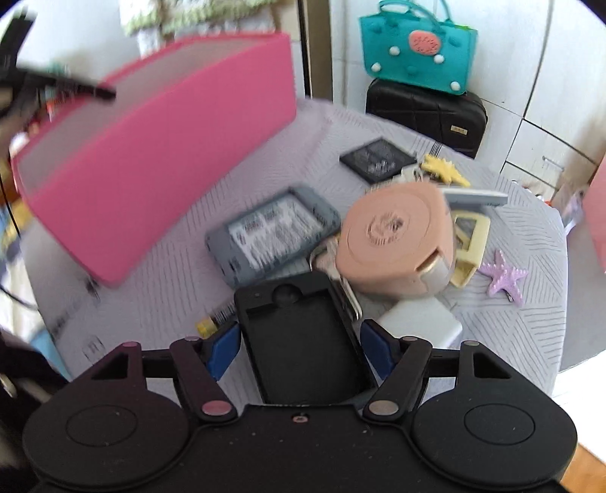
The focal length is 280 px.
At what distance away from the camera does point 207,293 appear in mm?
195

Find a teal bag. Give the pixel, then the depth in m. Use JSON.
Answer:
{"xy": [417, 49], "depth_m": 0.514}

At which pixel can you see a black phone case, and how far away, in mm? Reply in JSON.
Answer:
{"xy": [299, 341], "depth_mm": 154}

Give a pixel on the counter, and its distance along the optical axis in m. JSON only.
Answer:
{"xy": [511, 311], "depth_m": 0.169}

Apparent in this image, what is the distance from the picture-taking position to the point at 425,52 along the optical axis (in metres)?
0.512

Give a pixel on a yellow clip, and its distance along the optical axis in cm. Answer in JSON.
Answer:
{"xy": [443, 171], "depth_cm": 23.4}

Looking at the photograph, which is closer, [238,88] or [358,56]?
[238,88]

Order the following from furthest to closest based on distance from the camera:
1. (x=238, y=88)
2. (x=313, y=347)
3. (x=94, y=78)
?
(x=94, y=78) > (x=238, y=88) > (x=313, y=347)

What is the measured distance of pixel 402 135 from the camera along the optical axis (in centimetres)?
28.1

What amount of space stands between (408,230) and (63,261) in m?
0.320

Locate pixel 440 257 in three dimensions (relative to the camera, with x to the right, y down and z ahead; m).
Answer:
(0.072, -0.003, 0.132)

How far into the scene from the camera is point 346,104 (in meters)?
0.970

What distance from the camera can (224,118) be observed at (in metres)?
0.213

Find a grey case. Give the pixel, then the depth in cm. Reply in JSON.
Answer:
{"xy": [273, 235], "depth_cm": 20.8}

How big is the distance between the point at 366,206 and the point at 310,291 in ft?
0.223

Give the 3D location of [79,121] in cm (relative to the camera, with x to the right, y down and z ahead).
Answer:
(-26.1, -16.9, 22.7)

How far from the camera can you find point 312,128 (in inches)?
11.71

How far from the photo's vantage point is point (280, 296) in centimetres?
16.7

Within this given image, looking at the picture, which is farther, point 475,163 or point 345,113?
point 345,113

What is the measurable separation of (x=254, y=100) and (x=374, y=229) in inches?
6.80

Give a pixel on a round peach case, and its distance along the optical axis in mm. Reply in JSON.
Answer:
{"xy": [394, 243], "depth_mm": 152}

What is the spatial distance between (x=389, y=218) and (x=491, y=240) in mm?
119

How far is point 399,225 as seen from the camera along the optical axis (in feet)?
0.514
